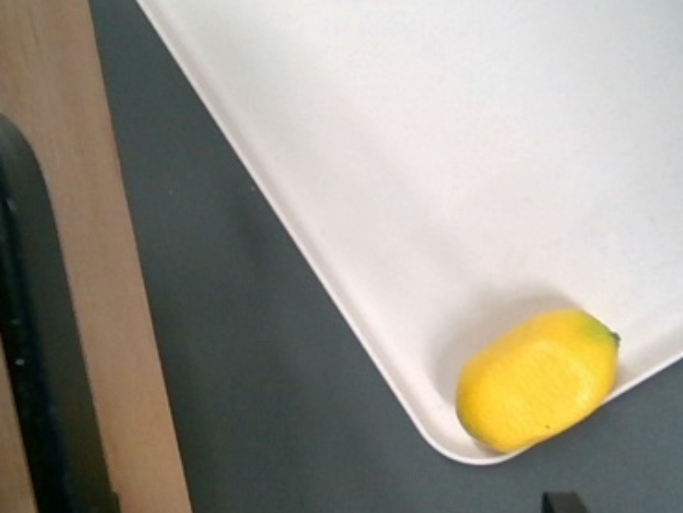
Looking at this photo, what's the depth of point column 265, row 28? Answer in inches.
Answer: Approx. 14.9 inches.
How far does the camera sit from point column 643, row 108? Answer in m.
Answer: Approx. 0.344 metres.
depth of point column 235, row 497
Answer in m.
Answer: Approx. 0.410 metres.
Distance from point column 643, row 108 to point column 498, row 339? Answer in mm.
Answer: Approx. 134 millimetres.
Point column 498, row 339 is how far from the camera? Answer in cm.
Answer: Approx. 34.8 centimetres.
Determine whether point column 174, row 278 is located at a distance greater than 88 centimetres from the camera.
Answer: No.
